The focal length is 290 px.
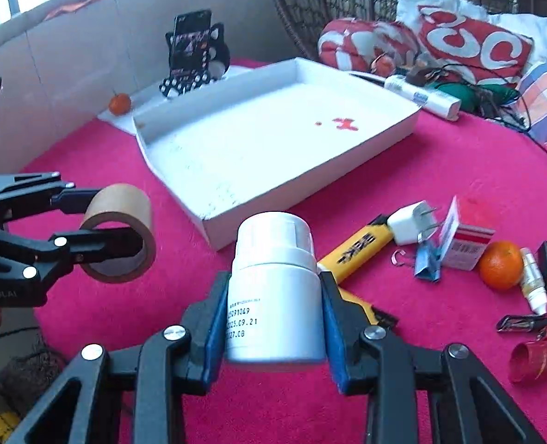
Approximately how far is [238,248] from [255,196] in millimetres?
109

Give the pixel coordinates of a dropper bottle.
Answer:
(532, 280)

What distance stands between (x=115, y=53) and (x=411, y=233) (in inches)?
23.83

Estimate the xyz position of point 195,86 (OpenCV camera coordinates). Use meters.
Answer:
(-0.132, -0.225, 0.426)

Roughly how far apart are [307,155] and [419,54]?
596 millimetres

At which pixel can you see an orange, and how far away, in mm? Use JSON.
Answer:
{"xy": [500, 264], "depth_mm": 162}

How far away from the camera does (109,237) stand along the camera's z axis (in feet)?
0.444

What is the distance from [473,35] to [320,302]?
90.4 centimetres

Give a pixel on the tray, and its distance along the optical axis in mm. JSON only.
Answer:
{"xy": [370, 137], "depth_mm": 261}

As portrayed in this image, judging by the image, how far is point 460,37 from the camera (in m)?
0.554

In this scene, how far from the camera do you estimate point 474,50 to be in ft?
1.788

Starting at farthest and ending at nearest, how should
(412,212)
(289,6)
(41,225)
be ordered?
(289,6)
(41,225)
(412,212)

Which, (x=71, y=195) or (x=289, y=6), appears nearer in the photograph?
(x=71, y=195)

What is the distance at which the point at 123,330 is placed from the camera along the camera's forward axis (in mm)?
187

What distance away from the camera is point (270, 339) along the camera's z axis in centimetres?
8.0

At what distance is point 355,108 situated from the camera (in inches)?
14.95

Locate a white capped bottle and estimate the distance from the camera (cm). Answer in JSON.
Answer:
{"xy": [275, 262], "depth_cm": 9.6}

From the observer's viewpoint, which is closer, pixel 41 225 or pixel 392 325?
pixel 392 325

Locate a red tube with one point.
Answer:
(539,359)

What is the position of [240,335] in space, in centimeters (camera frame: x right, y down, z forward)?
(-1.0, 3.6, 8.4)

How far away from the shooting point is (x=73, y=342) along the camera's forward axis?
0.577 ft

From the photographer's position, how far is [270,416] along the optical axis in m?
0.143
